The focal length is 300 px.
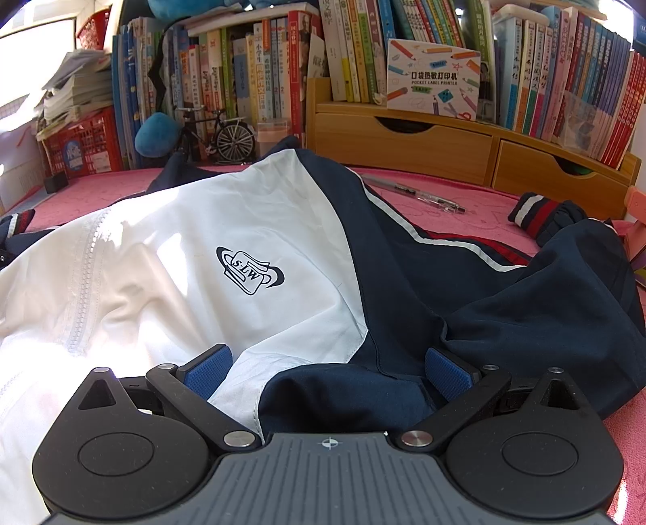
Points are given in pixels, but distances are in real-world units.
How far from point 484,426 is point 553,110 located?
0.430 metres

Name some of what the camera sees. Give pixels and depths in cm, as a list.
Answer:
- pen (420, 194): 31.8 cm

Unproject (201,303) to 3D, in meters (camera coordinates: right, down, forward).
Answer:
(-0.066, 0.013, 0.146)

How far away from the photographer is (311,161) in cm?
22.8

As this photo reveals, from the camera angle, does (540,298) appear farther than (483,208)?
No

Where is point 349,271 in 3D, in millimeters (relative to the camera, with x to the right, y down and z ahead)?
(11, -3, 174)

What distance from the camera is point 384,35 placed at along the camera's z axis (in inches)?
12.67

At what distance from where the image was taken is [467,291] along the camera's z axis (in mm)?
176

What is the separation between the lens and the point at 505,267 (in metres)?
0.209

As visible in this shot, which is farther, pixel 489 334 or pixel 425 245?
pixel 425 245

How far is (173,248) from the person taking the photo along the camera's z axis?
155 mm

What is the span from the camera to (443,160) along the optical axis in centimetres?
34.6

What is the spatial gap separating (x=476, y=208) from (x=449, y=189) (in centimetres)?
4.7

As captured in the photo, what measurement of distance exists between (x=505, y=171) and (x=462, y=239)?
0.587ft

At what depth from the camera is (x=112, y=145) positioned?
41.7cm

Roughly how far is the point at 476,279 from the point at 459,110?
242mm

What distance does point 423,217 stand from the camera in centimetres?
28.8

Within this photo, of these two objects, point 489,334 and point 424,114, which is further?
point 424,114
